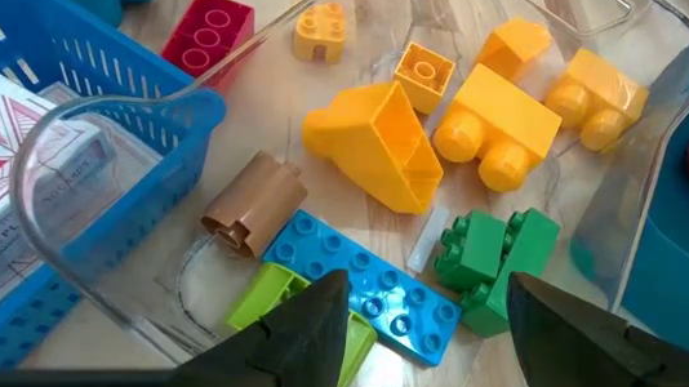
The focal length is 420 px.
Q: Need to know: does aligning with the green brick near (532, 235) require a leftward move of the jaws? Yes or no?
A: No
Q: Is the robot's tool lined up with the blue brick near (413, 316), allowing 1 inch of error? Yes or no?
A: No
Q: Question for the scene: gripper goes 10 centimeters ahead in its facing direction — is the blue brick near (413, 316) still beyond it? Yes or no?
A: No
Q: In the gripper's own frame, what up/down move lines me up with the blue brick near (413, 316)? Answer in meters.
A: In gripper coordinates, the vertical correction needed to align with the blue brick near (413, 316) is 0.060 meters down.
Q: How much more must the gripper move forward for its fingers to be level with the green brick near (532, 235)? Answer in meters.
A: Roughly 0.103 meters.
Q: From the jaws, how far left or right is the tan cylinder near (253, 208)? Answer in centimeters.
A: Looks like 7.1 centimeters to the left.
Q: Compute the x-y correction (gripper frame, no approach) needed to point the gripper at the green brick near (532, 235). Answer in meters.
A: It's 0.062 meters to the right and 0.028 meters down in the gripper's frame.
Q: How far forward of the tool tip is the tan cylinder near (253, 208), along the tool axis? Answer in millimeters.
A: 77 millimeters forward.
